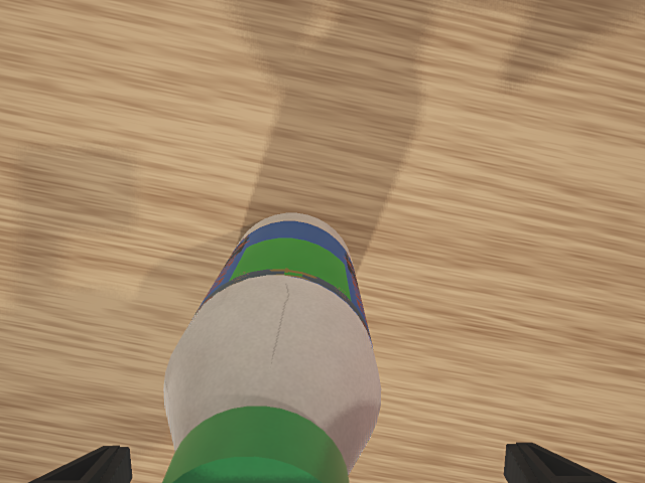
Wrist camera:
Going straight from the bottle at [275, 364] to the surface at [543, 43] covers 159 millimetres.
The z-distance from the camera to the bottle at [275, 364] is 96 millimetres.
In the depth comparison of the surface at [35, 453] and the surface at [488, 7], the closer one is the surface at [488, 7].
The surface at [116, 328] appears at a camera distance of 214 millimetres.
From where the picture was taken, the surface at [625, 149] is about 200 millimetres away.
